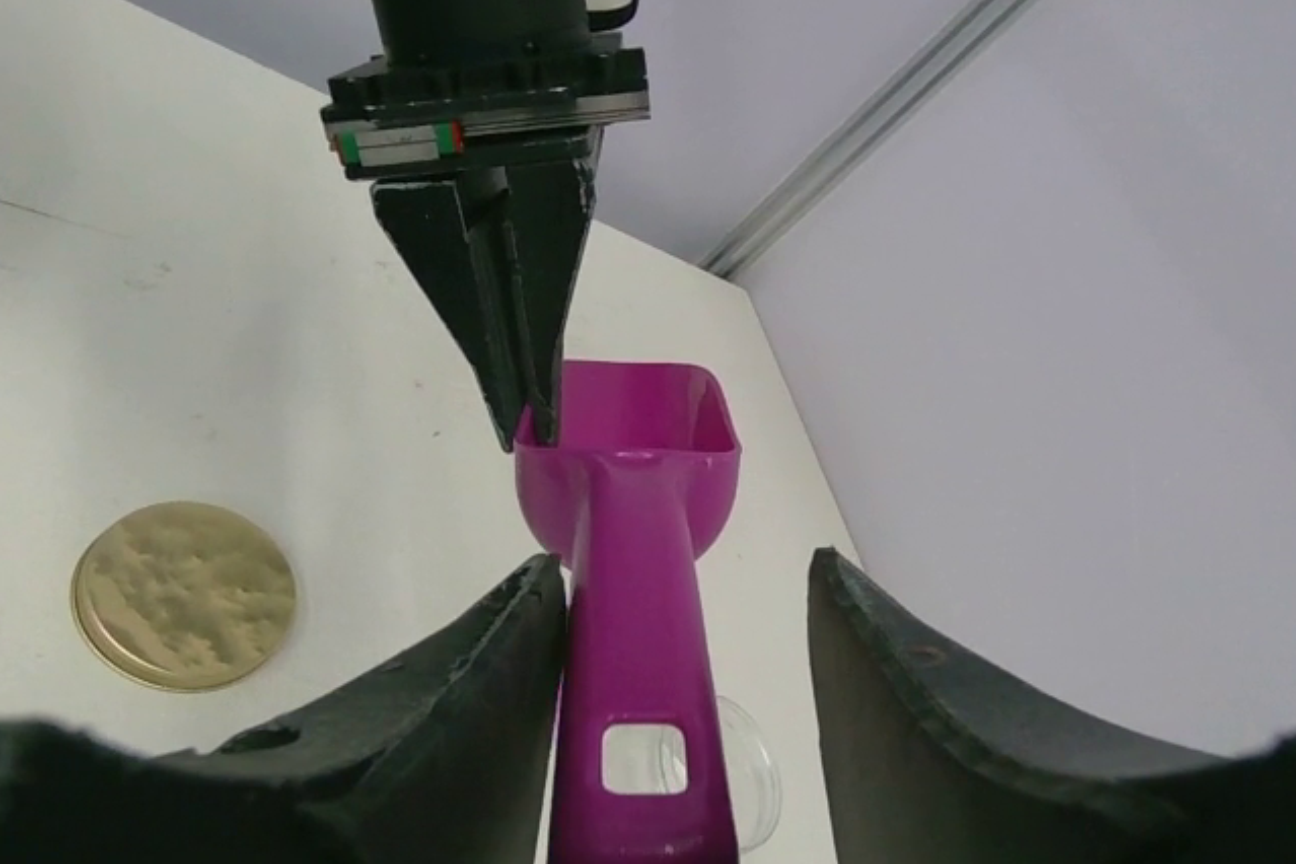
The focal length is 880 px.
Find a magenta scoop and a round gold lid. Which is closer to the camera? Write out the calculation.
Magenta scoop: pixel (629, 487), depth ~ 15.7 cm
Round gold lid: pixel (181, 585), depth ~ 36.2 cm
Depths: 15.7 < 36.2
Answer: magenta scoop
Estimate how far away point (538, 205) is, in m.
0.222
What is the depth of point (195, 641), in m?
0.355
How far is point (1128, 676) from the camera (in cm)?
63.6
